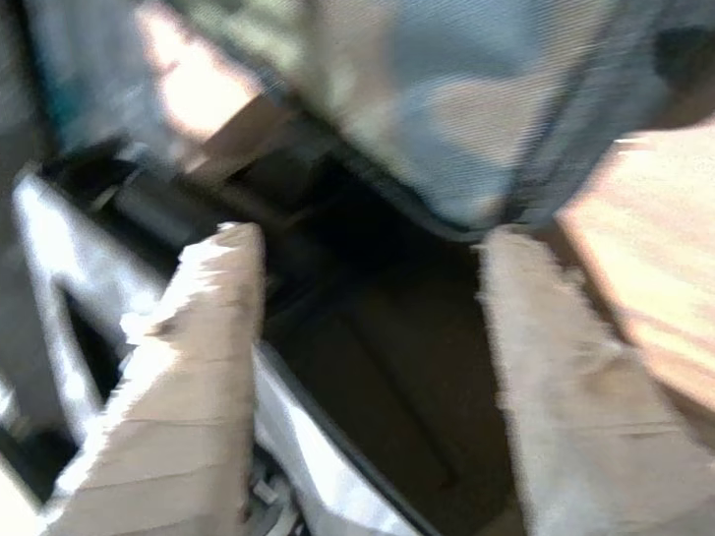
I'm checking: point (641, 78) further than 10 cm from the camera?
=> yes
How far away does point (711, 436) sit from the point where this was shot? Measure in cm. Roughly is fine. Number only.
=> 47
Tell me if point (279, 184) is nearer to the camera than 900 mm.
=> yes
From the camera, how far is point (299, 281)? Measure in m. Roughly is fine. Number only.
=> 0.35
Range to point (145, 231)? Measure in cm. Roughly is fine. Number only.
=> 39
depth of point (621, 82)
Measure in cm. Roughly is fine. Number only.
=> 21
